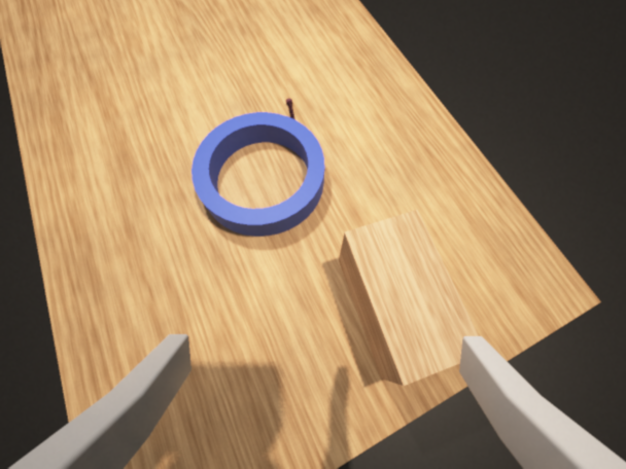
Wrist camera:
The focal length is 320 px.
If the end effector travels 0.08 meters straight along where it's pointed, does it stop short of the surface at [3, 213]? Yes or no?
yes

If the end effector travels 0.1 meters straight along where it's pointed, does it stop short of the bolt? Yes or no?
yes

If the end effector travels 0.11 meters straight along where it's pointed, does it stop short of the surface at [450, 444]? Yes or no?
no

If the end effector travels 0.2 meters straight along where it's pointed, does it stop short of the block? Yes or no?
no

